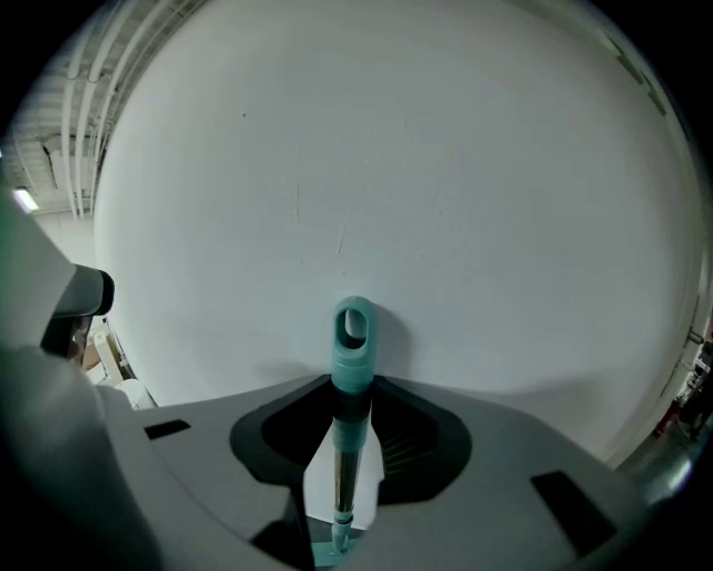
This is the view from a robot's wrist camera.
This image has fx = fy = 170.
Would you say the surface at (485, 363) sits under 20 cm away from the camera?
yes
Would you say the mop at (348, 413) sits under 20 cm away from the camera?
yes
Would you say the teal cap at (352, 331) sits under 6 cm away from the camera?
no
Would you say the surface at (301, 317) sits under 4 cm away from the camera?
no
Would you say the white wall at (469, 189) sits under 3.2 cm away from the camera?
no
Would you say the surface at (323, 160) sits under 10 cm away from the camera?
yes
